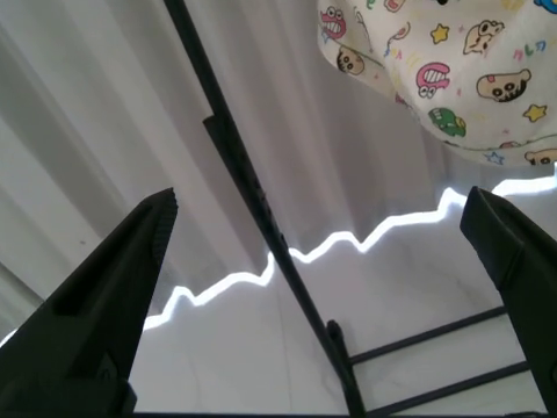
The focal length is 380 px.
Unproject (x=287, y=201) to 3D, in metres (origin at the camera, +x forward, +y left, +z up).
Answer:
(1.174, -0.028, 0.023)

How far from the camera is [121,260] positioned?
16.7 centimetres

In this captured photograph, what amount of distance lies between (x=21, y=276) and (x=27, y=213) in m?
0.26

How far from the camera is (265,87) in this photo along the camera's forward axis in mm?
986

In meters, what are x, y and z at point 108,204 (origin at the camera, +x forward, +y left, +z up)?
(1.106, 0.493, 0.011)

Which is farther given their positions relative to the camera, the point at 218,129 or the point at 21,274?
the point at 21,274

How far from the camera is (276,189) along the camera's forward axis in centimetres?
115.1

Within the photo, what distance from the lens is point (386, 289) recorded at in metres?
1.03

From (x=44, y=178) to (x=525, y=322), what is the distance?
3.778 ft

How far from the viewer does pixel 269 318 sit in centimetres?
107.1

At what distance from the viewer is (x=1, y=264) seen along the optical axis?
3.863ft

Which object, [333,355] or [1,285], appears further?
[1,285]

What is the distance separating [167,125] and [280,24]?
1.249 feet

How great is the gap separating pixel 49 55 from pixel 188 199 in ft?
1.61

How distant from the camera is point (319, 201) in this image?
1201 mm

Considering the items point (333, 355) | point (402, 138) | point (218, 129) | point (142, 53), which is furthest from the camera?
point (402, 138)

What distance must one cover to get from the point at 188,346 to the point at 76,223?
0.49m

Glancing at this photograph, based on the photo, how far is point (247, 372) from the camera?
967 mm

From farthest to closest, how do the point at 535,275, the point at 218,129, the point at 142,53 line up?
the point at 142,53
the point at 218,129
the point at 535,275

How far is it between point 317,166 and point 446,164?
0.42 metres

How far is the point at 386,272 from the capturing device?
3.528 ft

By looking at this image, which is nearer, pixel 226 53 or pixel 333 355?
pixel 333 355

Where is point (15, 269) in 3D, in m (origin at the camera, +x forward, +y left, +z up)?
(1.192, 0.822, -0.191)
